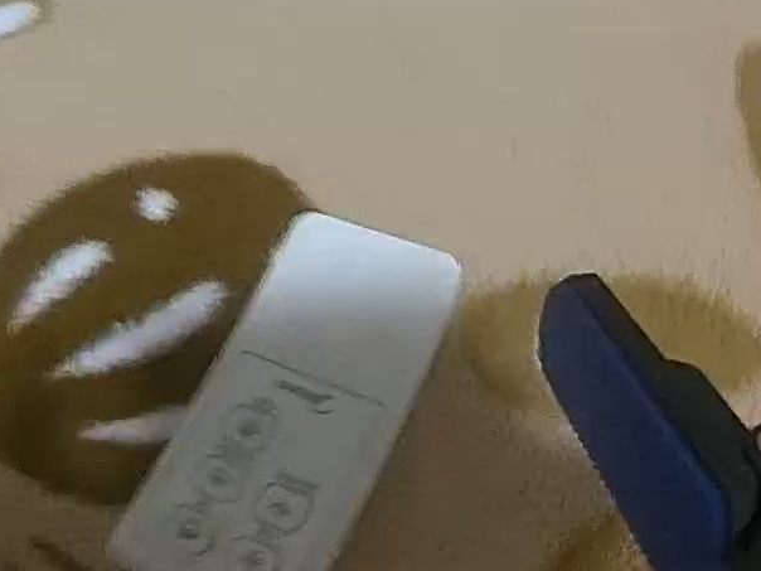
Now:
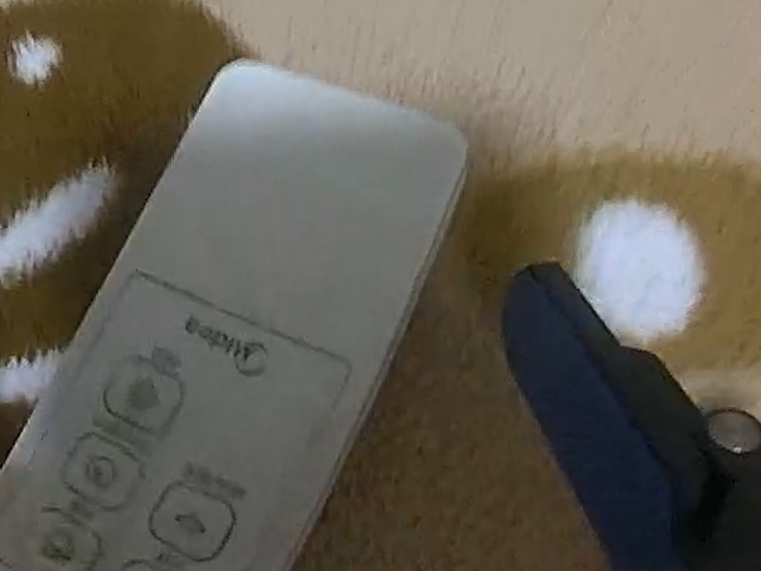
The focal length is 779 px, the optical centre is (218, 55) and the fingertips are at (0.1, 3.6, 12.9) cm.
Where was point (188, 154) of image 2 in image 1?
[273, 274]
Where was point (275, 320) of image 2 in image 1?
[337, 379]
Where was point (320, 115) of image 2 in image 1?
[364, 248]
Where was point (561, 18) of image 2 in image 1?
[534, 180]
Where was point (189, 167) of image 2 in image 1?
[275, 282]
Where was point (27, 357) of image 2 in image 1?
[160, 409]
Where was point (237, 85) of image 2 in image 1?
[307, 228]
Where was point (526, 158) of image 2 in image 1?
[503, 277]
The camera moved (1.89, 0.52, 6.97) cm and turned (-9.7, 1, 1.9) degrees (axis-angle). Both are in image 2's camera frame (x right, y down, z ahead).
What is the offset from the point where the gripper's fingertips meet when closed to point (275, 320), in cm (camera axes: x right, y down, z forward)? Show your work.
In image 1: (337, 379)
Lens distortion: too large to triangulate
Depth by eye ≈ 11.7 cm
Right of the camera = (x - centre x) × depth / focal length = (275 - 218) × 11.7 / 779 = 0.9 cm
Down from the camera = (y - centre y) × depth / focal length = (320 - 55) × 11.7 / 779 = 4.0 cm
From the fingertips = (right, down, depth) - fingertips = (0.9, 4.0, 11.7) - (0.1, 3.6, 12.9) = (0.8, 0.4, -1.2) cm
Between the fingers? yes
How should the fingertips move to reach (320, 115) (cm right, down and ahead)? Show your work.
In image 1: (364, 248)
Lens distortion: too large to triangulate
Depth by eye ≈ 13.5 cm
Right of the camera = (x - centre x) × depth / focal length = (320 - 218) × 13.5 / 779 = 1.8 cm
Down from the camera = (y - centre y) × depth / focal length = (115 - 55) × 13.5 / 779 = 1.0 cm
From the fingertips = (right, down, depth) - fingertips = (1.8, 1.0, 13.5) - (0.1, 3.6, 12.9) = (1.7, -2.6, 0.6) cm
Between the fingers? no
